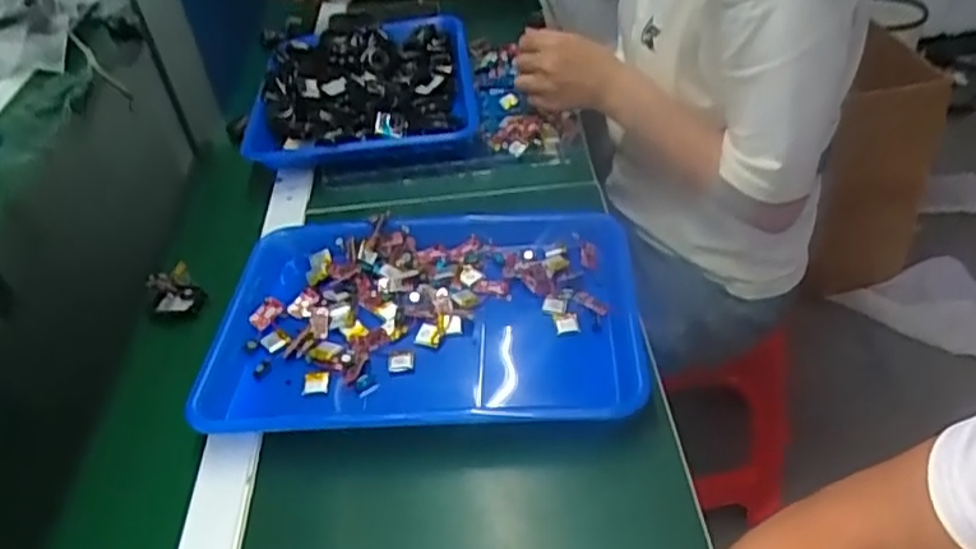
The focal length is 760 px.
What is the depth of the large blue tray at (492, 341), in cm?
63.4
